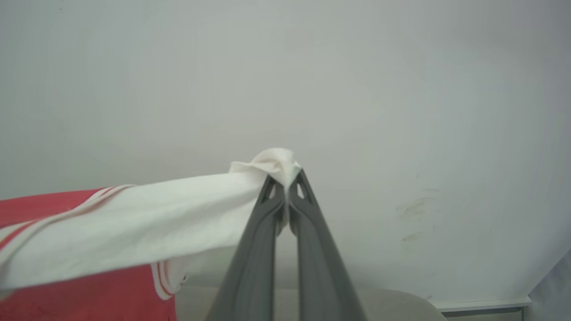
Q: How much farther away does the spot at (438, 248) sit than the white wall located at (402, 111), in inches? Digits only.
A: 5.6
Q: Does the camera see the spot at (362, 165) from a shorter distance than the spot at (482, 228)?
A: yes
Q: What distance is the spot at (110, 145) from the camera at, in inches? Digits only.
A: 16.3
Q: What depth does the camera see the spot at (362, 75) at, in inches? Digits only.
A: 14.7
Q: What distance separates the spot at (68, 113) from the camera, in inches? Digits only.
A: 15.3
